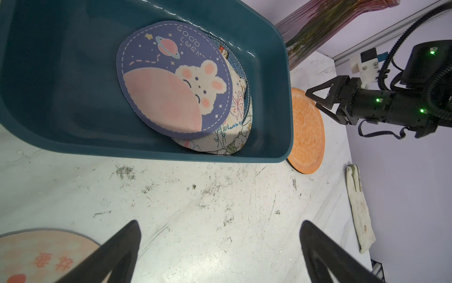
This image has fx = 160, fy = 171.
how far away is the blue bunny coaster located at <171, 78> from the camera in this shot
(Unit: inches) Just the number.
9.0
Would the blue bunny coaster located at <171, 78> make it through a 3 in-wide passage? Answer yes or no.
No.
